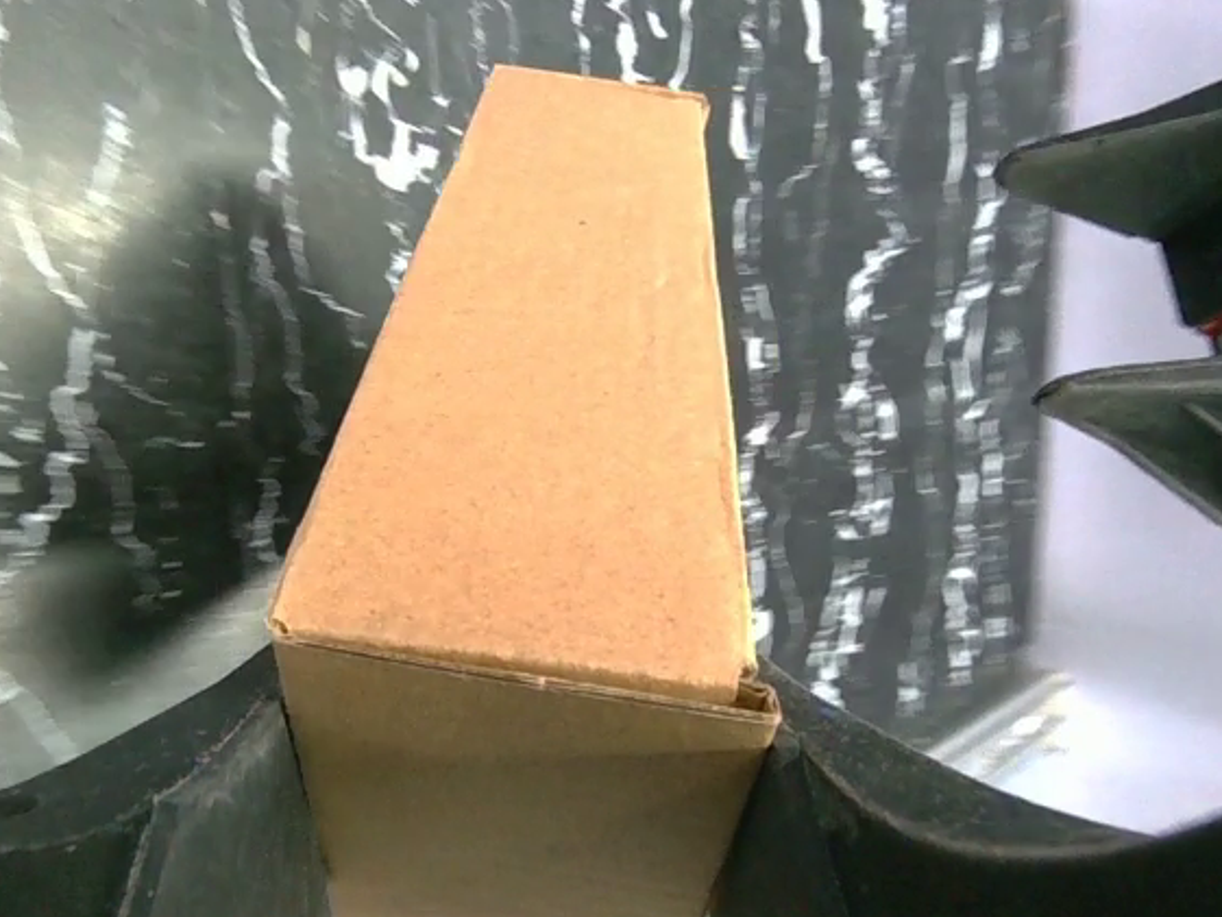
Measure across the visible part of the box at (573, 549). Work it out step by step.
Physical size ≈ 5.2 cm
Endpoints: (281, 584), (742, 530)
Apparent size = √((742 − 281)² + (584 − 530)²) = 464 px
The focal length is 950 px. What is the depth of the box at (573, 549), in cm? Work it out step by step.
Distance from the camera = focal length × physical size / apparent size = 950 × 5.2 / 464 = 10.6 cm
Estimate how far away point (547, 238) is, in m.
0.155
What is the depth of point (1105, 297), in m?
0.655
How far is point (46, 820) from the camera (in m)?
0.068
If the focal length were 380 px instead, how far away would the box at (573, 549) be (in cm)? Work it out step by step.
Distance from the camera = focal length × physical size / apparent size = 380 × 5.2 / 464 = 4.3 cm
